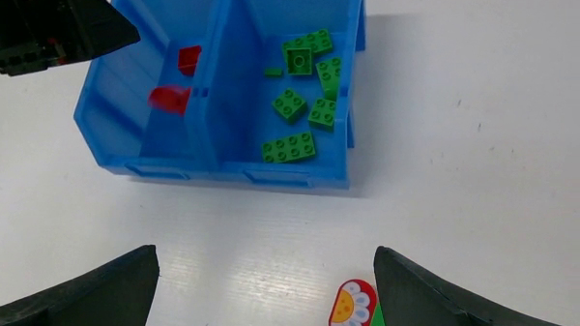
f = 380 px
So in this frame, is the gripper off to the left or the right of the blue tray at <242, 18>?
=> right
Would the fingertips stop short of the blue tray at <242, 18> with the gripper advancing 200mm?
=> yes
